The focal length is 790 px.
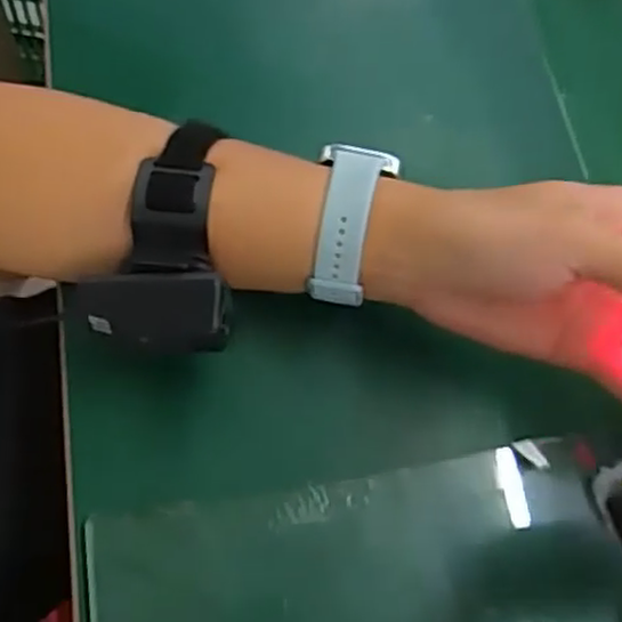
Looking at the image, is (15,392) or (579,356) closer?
(579,356)

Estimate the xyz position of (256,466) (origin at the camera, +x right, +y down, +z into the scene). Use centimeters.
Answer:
(-3.0, 8.3, 42.5)

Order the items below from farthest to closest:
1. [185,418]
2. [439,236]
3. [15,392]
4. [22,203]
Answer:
[15,392] > [185,418] > [22,203] > [439,236]

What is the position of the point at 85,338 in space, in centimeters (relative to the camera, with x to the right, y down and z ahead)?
(-11.3, 1.3, 39.0)

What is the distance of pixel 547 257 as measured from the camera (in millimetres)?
313

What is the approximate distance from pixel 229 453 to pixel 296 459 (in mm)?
36

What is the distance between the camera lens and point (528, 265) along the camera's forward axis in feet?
1.042

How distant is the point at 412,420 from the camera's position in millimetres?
434

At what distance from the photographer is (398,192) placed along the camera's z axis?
35.3 cm

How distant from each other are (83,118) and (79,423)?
0.153 meters

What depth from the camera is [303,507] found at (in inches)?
14.69

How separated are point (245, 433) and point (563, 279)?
7.50 inches

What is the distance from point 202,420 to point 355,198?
0.497 ft

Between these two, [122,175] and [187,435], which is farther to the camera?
[187,435]

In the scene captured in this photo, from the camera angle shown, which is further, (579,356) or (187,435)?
(187,435)

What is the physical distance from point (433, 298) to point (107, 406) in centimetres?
17.7

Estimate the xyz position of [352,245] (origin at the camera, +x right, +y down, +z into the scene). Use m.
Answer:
(0.018, -0.030, 0.354)

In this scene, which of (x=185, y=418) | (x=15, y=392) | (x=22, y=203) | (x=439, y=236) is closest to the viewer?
(x=439, y=236)

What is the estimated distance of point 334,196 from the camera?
35.1cm

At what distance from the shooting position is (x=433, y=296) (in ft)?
1.151

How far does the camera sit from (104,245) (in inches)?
14.52

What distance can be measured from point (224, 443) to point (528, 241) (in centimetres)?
19.8

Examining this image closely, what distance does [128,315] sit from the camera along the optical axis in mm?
349
